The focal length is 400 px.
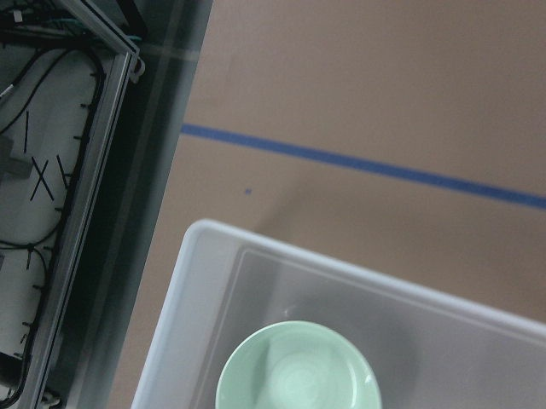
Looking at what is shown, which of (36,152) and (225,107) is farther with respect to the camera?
(36,152)

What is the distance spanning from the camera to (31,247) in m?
1.204

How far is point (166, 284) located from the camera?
357 mm

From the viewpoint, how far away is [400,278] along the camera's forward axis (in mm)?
326

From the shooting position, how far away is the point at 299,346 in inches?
13.03

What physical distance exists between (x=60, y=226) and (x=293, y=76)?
1065 mm

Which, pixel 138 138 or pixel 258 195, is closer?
pixel 258 195

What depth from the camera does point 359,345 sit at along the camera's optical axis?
0.324 metres

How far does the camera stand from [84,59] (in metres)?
1.237

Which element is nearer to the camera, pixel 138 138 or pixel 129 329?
pixel 129 329

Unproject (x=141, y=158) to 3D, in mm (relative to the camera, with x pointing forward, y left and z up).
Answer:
(1272, 423, 154)

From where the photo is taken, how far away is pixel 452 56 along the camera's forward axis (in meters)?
0.338

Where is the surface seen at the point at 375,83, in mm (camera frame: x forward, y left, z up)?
(347, -90, 109)

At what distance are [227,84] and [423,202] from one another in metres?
0.204

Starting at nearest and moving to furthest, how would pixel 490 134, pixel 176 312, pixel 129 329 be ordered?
pixel 176 312 → pixel 490 134 → pixel 129 329

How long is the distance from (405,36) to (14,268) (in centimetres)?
130.3

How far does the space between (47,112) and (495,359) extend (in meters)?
1.355

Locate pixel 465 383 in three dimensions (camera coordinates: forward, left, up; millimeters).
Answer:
(307, -149, -137)

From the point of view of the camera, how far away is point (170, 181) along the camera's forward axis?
14.49 inches

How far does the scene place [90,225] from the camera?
1.273 meters

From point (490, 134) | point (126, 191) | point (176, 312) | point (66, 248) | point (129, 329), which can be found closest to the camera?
point (176, 312)

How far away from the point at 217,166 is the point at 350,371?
0.209 meters

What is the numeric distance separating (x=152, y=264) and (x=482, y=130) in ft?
1.009
